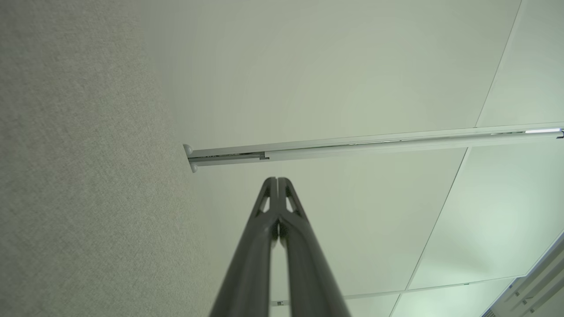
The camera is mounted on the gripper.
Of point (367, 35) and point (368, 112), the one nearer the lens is point (367, 35).
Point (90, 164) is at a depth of 163 millimetres.
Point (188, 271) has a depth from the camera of 314 millimetres.
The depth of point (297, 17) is 552 millimetres.
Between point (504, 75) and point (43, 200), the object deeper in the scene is point (504, 75).
